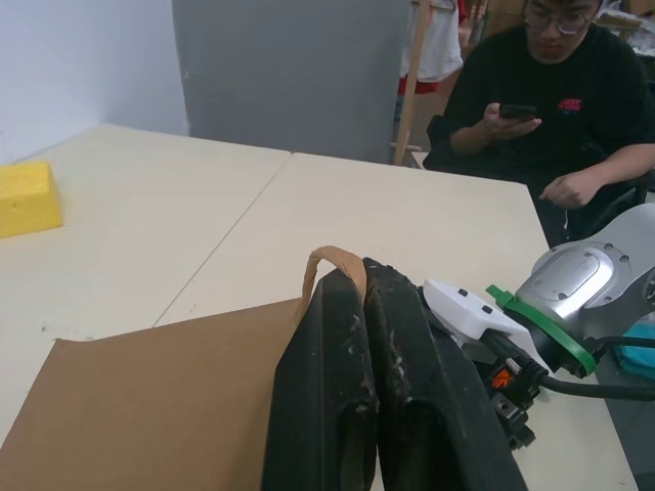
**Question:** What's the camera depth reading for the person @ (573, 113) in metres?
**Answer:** 0.949m

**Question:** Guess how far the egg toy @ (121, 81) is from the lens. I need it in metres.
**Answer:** Not found

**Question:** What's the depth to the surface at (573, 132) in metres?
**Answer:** 0.970m

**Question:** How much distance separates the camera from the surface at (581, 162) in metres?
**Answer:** 0.991m

